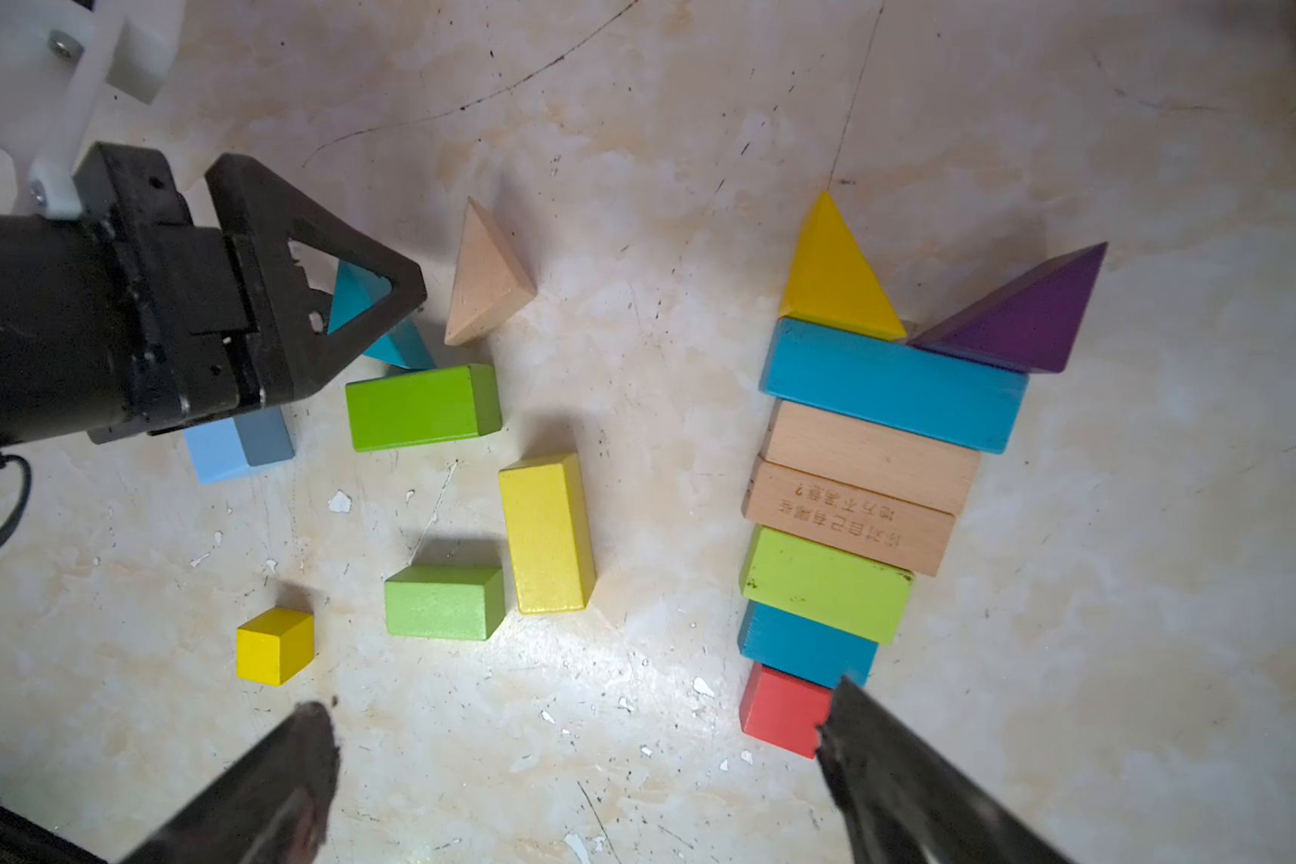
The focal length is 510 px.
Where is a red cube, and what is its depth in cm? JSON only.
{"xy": [782, 706], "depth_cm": 21.6}
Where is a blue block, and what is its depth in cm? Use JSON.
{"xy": [942, 398], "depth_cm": 19.4}
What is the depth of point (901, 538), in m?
0.202
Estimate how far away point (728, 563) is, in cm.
23.0
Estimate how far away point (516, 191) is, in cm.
23.5
